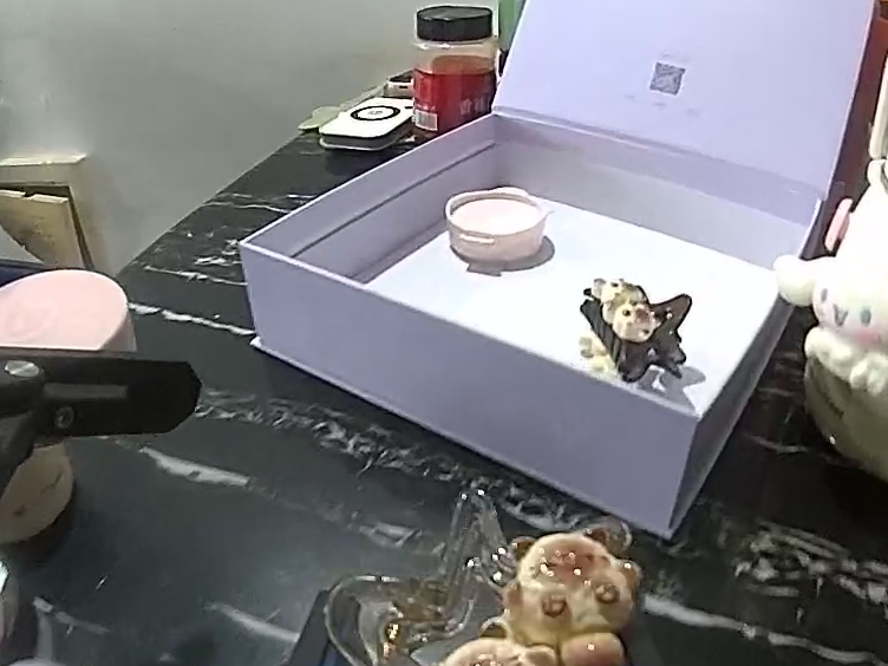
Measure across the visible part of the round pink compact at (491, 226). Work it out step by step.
Actual size: about 5.6 cm
Opposite edges: (449, 232), (546, 220)
Size in the image = sqrt((546 - 449)^2 + (232 - 220)^2) = 98 px
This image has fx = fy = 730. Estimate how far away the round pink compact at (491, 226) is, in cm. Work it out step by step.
Depth = focal length * actual size / size in the image = 730 * 5.6 / 98 = 41.7 cm
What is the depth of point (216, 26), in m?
0.68
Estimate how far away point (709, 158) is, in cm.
39.0
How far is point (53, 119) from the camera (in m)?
0.83
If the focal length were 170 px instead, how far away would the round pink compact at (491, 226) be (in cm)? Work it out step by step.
Depth = focal length * actual size / size in the image = 170 * 5.6 / 98 = 9.7 cm
